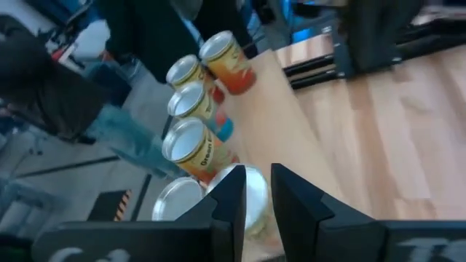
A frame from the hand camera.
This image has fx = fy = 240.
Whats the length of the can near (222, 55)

approx. 112 mm

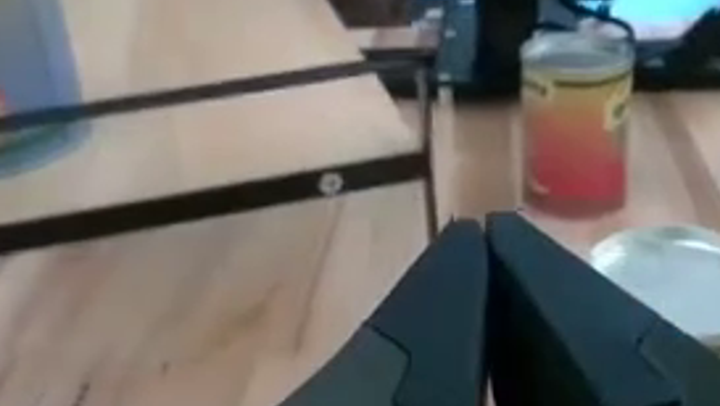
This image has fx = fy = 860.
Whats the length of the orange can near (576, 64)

approx. 110 mm

